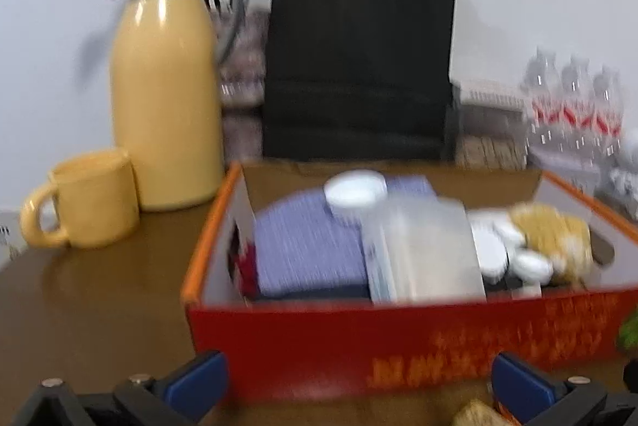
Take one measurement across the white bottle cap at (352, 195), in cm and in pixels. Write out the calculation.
Actual size: about 4.1 cm
Edges: (328, 204), (386, 185)
Size in pixels = sqrt((386 - 328)^2 + (204 - 185)^2) = 61 px
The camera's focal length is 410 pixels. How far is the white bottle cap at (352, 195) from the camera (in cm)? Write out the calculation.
Depth = focal length * actual size / size in pixels = 410 * 4.1 / 61 = 27.6 cm
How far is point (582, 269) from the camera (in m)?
0.28
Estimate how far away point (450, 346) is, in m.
0.20
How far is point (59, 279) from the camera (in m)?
0.29
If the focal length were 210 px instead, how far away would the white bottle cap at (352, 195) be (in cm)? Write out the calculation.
Depth = focal length * actual size / size in pixels = 210 * 4.1 / 61 = 14.1 cm
